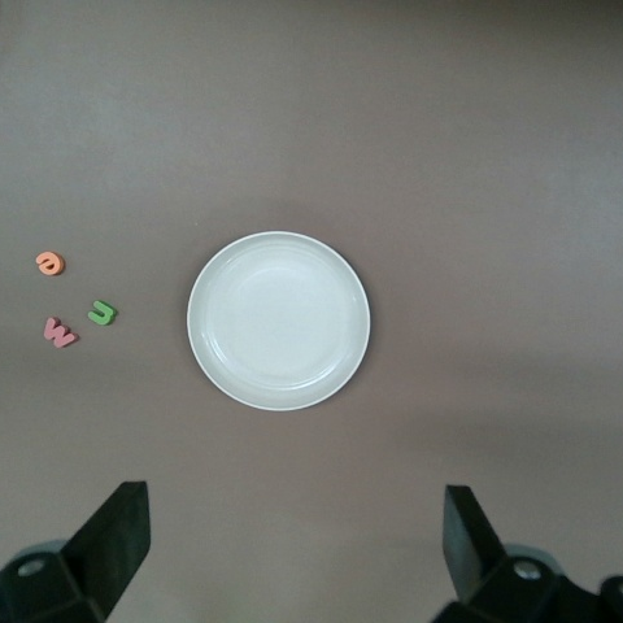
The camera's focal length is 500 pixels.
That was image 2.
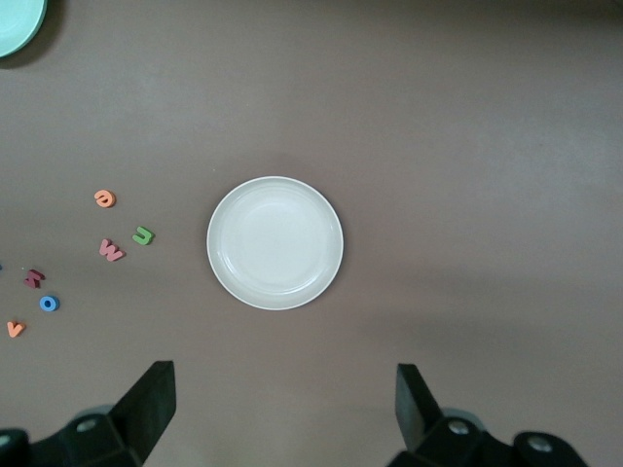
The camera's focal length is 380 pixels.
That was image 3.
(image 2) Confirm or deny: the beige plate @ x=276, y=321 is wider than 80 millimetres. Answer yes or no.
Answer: Yes
